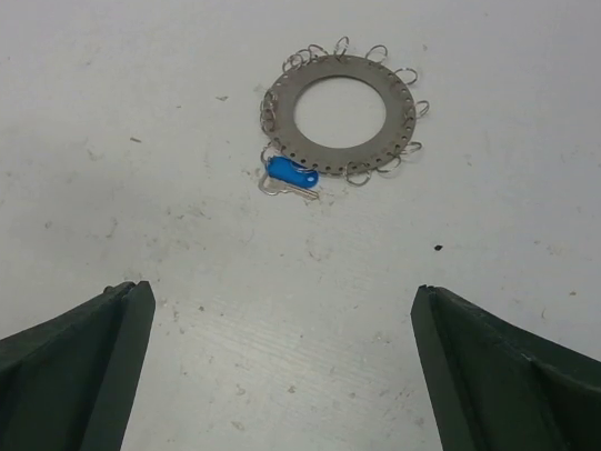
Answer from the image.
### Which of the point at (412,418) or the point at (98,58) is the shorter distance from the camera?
The point at (412,418)

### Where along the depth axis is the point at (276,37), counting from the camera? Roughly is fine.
51 cm

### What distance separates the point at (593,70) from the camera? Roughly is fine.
46 cm

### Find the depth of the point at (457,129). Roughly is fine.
44 cm

